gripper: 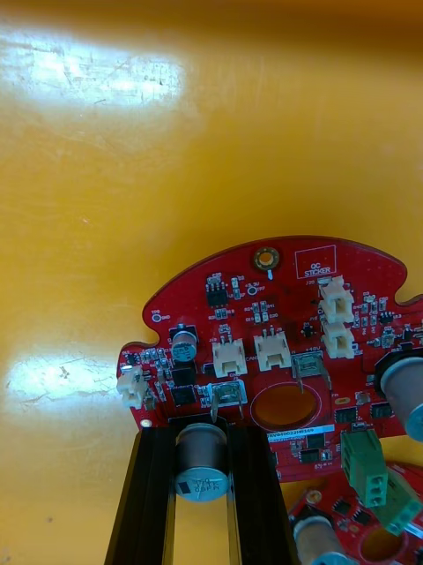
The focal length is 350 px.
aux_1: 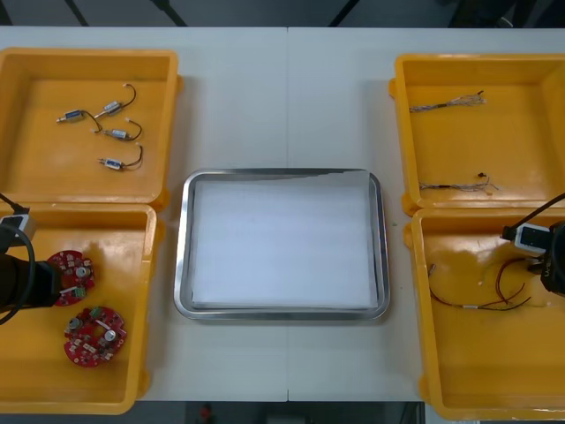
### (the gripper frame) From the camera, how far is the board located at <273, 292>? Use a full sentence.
The scene depth at the board located at <273, 292> is 96 millimeters.

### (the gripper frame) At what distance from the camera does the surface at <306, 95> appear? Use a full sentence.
The surface at <306, 95> has a depth from the camera of 90 millimeters.

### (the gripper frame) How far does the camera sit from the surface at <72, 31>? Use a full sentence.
Along the camera's viewing axis, the surface at <72, 31> is 85 millimeters out.

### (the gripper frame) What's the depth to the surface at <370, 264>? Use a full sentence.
The range from the camera to the surface at <370, 264> is 92 millimeters.

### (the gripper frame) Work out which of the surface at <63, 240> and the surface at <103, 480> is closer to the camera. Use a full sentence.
Of the surface at <63, 240> and the surface at <103, 480>, the camera is closer to the surface at <63, 240>.

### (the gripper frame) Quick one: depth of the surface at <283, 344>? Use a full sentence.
The surface at <283, 344> lies at roughly 97 millimeters from the camera.

